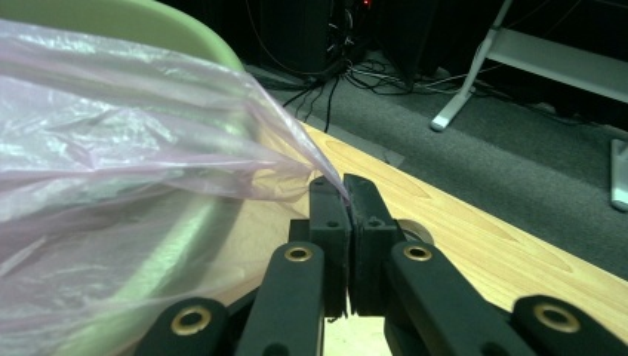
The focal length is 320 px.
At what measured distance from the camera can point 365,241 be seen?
78 millimetres

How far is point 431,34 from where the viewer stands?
168.6 cm

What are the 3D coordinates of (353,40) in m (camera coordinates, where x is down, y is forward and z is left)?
(-0.768, 1.801, -0.224)

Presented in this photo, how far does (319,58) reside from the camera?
1.529 metres

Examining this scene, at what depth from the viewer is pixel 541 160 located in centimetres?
144.7

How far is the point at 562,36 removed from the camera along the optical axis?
1.468 m

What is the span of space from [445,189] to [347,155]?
40.12 inches

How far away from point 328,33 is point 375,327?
1464 millimetres

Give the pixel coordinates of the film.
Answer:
(148,140)

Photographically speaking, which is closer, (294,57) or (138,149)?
(138,149)

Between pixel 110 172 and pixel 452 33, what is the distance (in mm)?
1959

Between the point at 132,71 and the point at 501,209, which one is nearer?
the point at 132,71

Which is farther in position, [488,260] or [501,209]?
[501,209]

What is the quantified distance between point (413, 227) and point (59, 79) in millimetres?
295

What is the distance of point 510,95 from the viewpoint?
5.766ft

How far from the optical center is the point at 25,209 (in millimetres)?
129

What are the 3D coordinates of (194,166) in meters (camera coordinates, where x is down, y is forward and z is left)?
(-0.005, 0.150, 0.055)

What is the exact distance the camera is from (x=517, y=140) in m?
1.536
